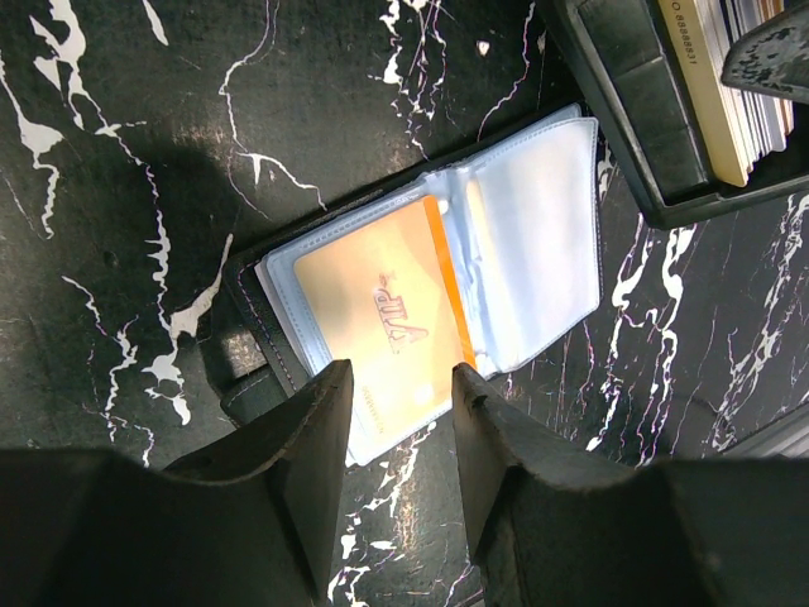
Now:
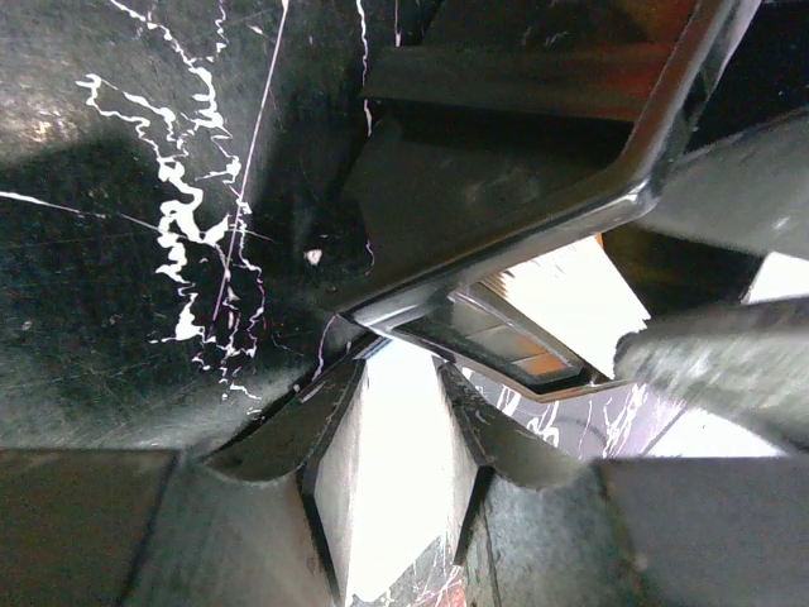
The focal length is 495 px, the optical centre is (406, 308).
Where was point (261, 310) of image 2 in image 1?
[441, 80]
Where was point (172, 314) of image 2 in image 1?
[384, 58]
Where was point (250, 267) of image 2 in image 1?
[439, 39]
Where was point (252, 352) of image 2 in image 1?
[430, 115]
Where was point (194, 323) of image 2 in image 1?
[396, 71]
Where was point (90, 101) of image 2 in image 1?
out of view
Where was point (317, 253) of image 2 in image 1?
[486, 46]
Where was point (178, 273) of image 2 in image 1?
[393, 25]
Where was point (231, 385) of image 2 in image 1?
[412, 140]
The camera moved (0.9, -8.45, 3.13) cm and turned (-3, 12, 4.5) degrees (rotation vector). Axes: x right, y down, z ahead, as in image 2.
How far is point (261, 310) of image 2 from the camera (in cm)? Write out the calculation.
Same point in image 1: (441, 80)
Lens distortion: small
Corrected for the turn = (441, 80) rotated by (3, -12, -4.5) degrees = (317, 47)
Disparity in y = 47 - 310 = -263 px
Pixels from centre = 47 - 308 = -261 px
Depth = (focal length × move down - pixels from centre × move ahead) / disparity = (495 × (-8.45) - (-261) × 3.13) / (-263) = (-4182.75 - (-816.93)) / (-263) = -3365.82 / (-263) = 12.8 cm
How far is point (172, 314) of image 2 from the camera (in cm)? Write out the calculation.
Same point in image 1: (384, 58)
Lens distortion: small
Corrected for the turn = (384, 58) rotated by (3, -12, -4.5) degrees = (253, 21)
Disparity in y = 21 - 314 = -293 px
Pixels from centre = 21 - 308 = -287 px
Depth = (focal length × move down - pixels from centre × move ahead) / disparity = (495 × (-8.45) - (-287) × 3.13) / (-293) = (-4182.75 - (-898.31)) / (-293) = -3284.44 / (-293) = 11.2 cm
